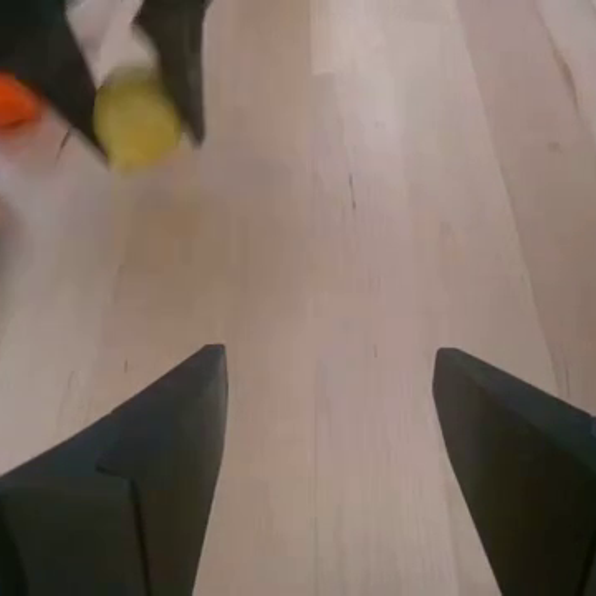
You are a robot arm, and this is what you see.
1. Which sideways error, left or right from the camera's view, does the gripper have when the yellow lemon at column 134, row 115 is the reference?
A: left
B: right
B: right
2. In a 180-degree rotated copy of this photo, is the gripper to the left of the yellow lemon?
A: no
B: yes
B: yes
